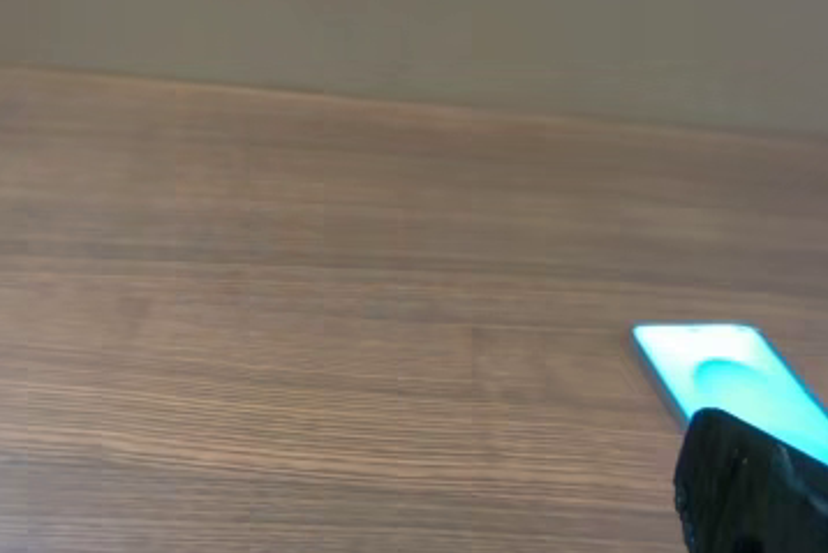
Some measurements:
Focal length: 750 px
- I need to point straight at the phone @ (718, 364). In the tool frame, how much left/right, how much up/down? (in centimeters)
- Right 19.2 centimeters / down 16.8 centimeters
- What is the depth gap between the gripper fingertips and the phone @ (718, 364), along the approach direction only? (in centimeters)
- Approximately 21.8 centimeters
